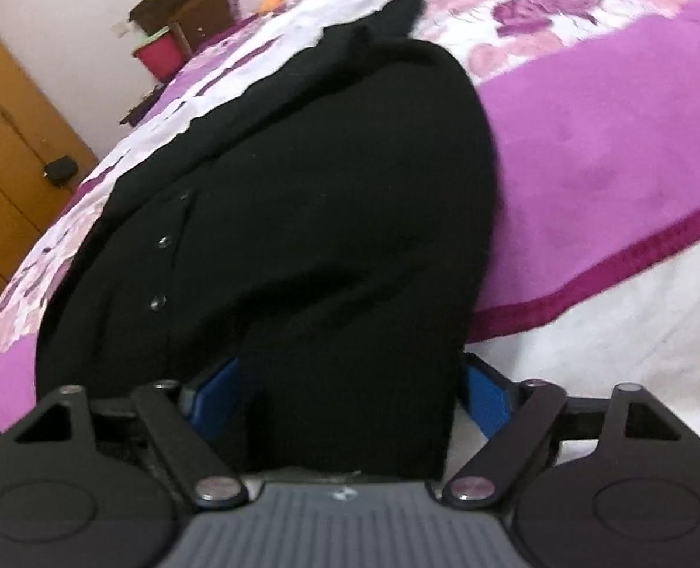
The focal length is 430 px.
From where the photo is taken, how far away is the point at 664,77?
159mm

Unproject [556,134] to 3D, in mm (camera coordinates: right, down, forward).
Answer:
(97, -69, 179)

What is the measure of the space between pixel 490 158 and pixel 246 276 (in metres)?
0.134

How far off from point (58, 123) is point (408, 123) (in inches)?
119.37

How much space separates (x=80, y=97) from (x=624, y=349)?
3.113 meters

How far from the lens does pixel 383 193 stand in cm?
20.7

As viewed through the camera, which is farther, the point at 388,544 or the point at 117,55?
the point at 117,55

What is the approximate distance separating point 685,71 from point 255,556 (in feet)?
0.839

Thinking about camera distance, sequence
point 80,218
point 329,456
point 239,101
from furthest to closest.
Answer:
point 80,218 → point 239,101 → point 329,456

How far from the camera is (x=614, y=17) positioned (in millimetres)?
201

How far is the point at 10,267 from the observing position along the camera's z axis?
1.794 meters

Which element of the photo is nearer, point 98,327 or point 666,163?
point 666,163

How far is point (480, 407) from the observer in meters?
0.111

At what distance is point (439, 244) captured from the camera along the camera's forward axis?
0.576ft

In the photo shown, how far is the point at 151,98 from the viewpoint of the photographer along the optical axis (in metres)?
1.945

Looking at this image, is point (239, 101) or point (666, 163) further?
point (239, 101)

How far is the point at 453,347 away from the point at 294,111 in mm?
269

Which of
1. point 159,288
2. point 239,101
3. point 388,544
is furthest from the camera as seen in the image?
point 239,101

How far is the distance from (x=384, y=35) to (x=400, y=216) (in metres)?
0.239

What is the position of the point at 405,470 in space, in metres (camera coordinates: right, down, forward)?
(0.017, 0.057, 0.124)

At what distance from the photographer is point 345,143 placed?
25.5 cm

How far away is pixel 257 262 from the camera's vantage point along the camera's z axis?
0.737 ft

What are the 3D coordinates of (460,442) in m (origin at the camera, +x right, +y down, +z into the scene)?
(0.036, 0.051, 0.131)
